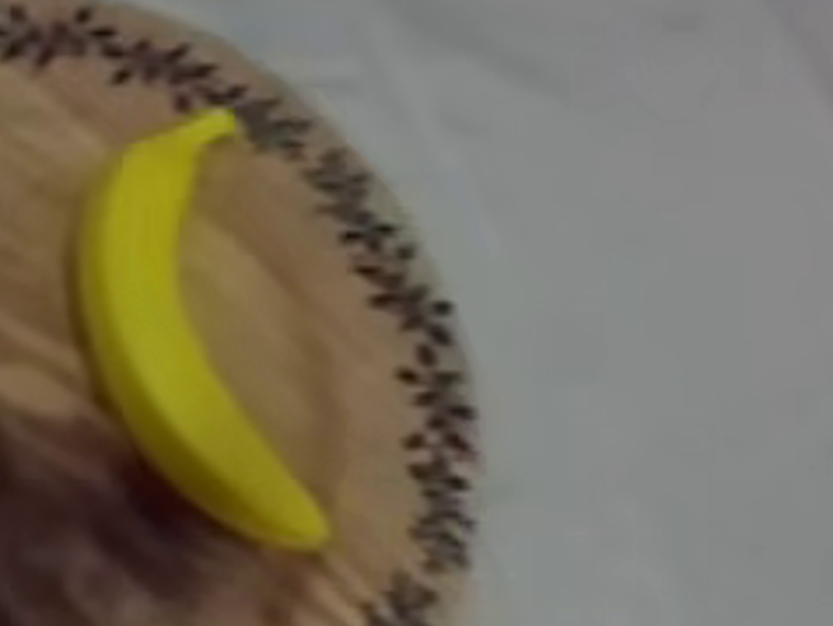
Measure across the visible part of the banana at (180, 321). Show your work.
Actual size ≈ 12.3 cm
Edge pixels: (140, 141), (227, 526)
Size in the image = √((227 - 140)² + (526 - 141)²) = 395 px
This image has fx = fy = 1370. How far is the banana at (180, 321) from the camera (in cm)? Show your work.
Depth = focal length · actual size / size in the image = 1370 · 12.3 / 395 = 42.7 cm
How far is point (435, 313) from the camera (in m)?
0.444
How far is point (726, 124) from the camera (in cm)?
50.5
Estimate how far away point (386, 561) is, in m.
0.420
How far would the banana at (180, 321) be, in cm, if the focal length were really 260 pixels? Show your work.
Depth = focal length · actual size / size in the image = 260 · 12.3 / 395 = 8.1 cm
